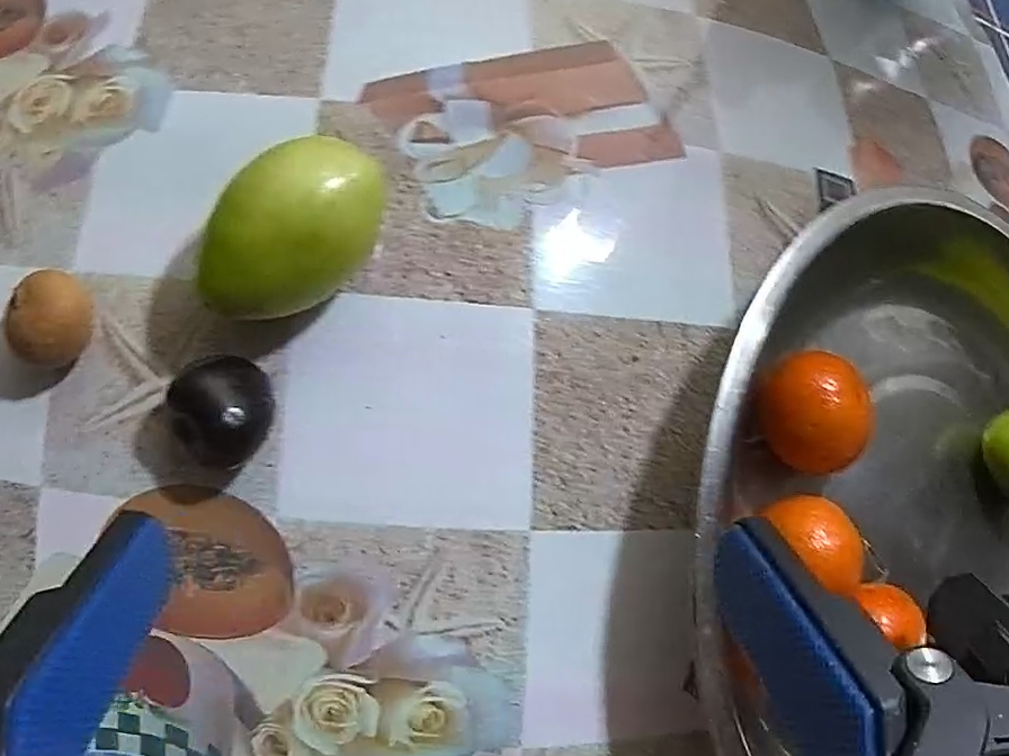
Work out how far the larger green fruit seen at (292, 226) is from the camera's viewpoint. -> Estimated at 156 millimeters.
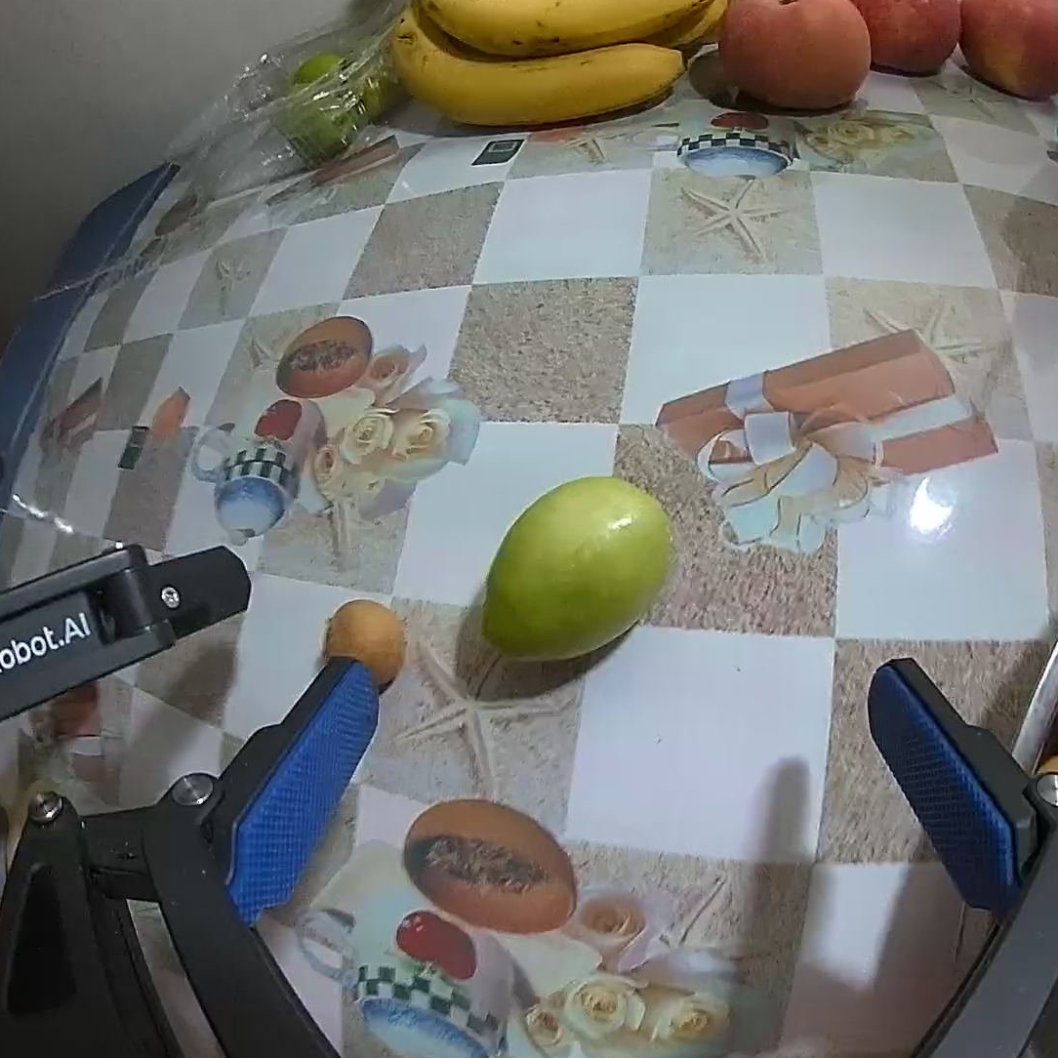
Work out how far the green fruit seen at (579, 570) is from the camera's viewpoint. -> Estimated at 135 millimeters.
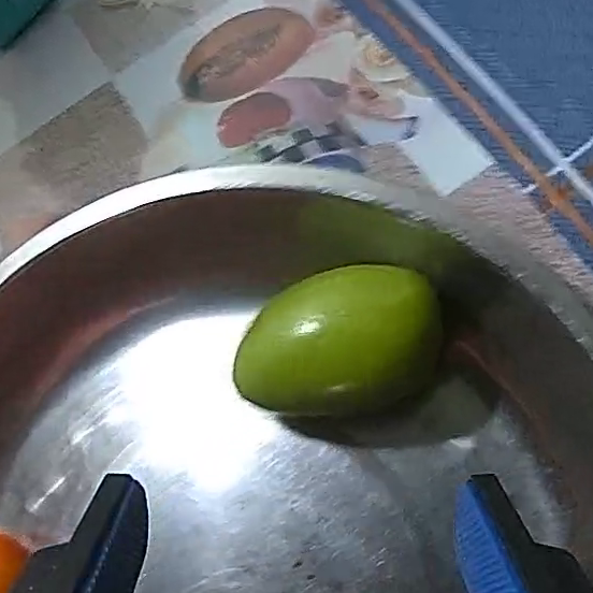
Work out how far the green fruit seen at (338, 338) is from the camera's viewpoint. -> Estimated at 163 millimeters.
